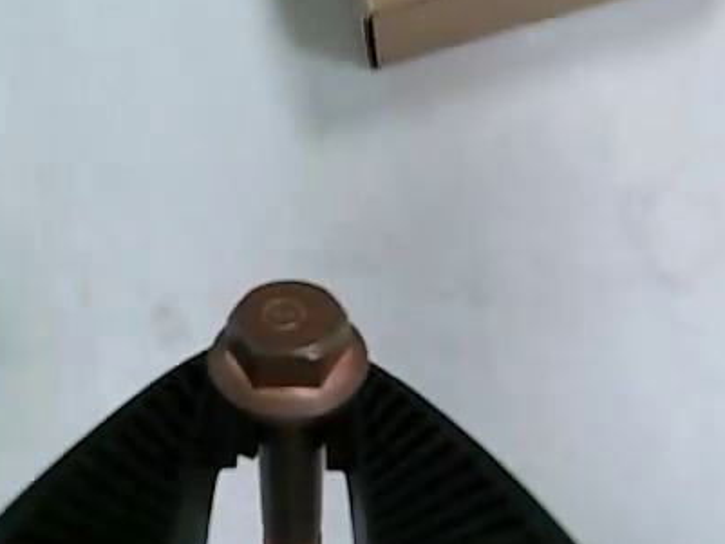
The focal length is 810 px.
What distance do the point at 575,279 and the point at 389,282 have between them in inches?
2.75

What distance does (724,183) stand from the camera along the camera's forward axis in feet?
1.021

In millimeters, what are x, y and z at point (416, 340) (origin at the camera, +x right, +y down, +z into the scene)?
(21, 26, 313)

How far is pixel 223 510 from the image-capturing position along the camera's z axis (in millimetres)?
312

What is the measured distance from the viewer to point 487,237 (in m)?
0.315

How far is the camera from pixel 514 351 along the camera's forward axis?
311 mm

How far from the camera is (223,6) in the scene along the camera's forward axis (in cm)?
32.9

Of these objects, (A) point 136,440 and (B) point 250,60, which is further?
(B) point 250,60

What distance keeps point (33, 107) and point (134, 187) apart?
0.182ft

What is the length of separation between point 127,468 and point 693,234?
10.27 inches

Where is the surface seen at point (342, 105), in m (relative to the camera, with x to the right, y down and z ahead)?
(-0.008, -0.066, 0.323)

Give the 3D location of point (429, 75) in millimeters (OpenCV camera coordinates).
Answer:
(26, -78, 322)

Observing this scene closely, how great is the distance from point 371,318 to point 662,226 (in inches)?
4.49

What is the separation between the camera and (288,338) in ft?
0.379

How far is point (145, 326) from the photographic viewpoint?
0.321m

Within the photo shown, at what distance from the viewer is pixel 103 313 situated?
1.058ft

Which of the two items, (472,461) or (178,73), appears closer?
(472,461)

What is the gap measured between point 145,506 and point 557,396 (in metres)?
0.234

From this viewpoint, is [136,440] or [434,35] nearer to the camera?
[136,440]

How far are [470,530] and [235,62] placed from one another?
0.267 m

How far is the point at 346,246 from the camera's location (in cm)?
31.9
